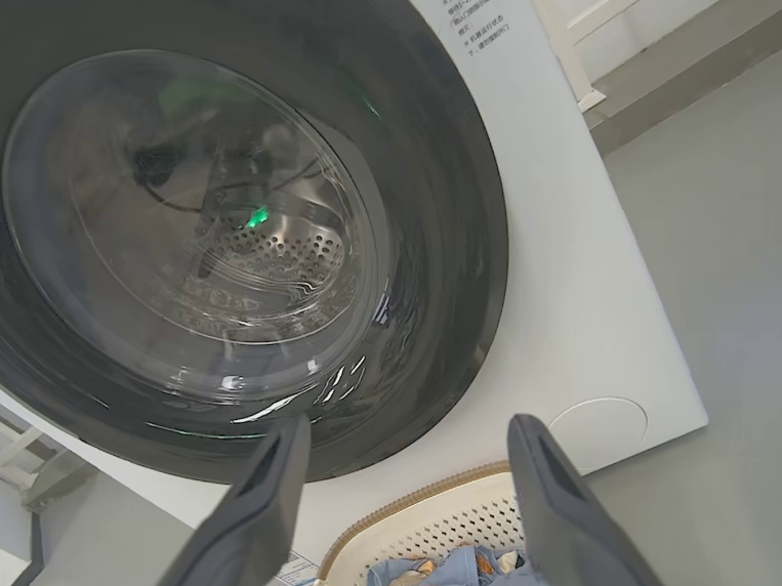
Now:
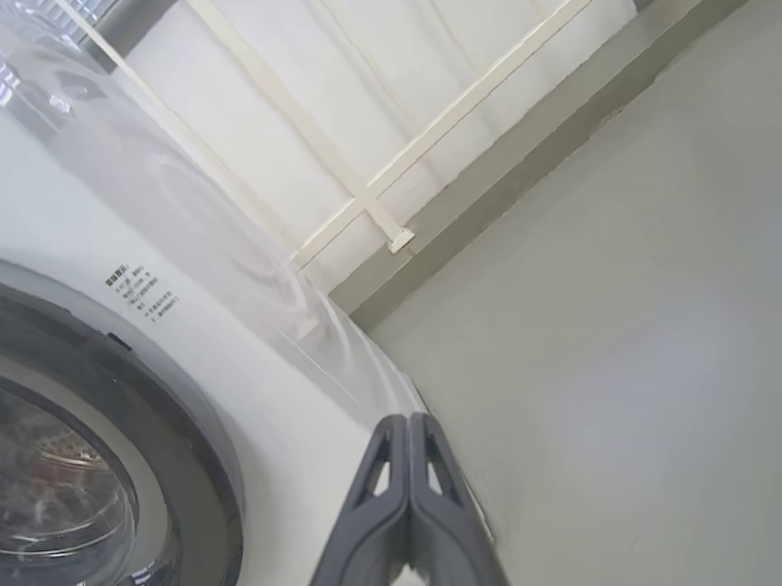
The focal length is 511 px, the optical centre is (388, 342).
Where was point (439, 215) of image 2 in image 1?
[634, 81]
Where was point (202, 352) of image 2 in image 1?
[511, 109]
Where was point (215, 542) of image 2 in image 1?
[462, 340]
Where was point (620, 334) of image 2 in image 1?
out of view
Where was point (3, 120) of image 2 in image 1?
out of view
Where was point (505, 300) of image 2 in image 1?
[719, 179]
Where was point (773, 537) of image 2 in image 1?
out of view
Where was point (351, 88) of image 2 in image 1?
out of view
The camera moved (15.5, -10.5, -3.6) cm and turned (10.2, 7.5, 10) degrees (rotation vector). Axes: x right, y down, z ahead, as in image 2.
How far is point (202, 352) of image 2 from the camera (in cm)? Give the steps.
Same point in image 1: (511, 109)
Lens distortion: small
Corrected for the turn = (511, 109) rotated by (-10.2, -7.5, -10) degrees = (406, 204)
Shift in x = 406 - 202 = 204 px
Pixels from centre = 406 - 388 = 18 px
Depth = (focal length * move right - pixels from centre * move ahead) / shift = (511 * 15.5 - 18 * (-3.6)) / 204 = (7920.5 - (-64.8)) / 204 = 7985.3 / 204 = 39.1 cm
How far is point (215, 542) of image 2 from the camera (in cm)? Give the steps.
Same point in image 1: (462, 340)
Lens distortion: small
Corrected for the turn = (462, 340) rotated by (-10.2, -7.5, -10) degrees = (402, 424)
Shift in x = 402 - 215 = 187 px
Pixels from centre = 402 - 388 = 14 px
Depth = (focal length * move right - pixels from centre * move ahead) / shift = (511 * 15.5 - 14 * (-3.6)) / 187 = (7920.5 - (-50.4)) / 187 = 7970.9 / 187 = 42.6 cm
